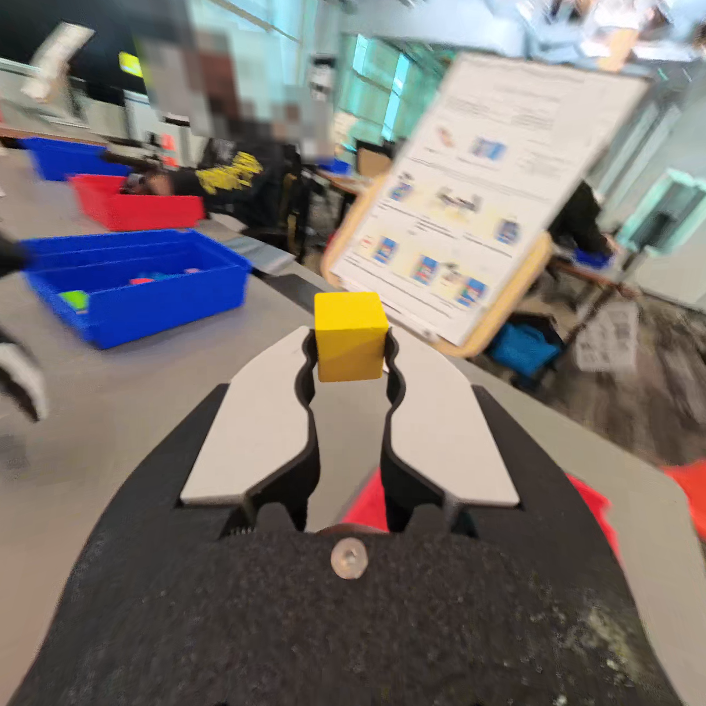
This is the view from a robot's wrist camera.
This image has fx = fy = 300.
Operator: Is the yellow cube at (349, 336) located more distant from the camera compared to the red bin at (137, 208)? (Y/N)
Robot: N.
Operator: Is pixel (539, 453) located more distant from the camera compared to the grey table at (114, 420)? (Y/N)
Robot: N.
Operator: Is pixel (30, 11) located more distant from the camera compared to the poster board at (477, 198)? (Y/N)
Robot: Y.
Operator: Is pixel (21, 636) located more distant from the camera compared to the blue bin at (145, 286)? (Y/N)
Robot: N.
